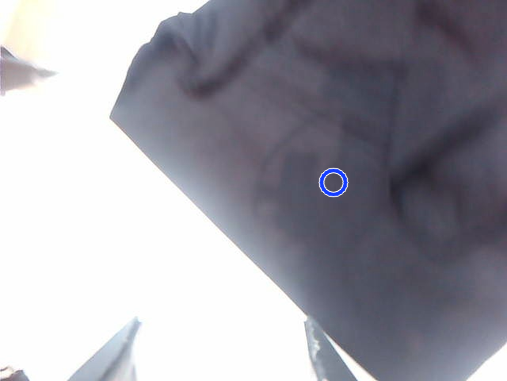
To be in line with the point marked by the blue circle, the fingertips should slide 66mm to the right.
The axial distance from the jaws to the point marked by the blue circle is 193mm.
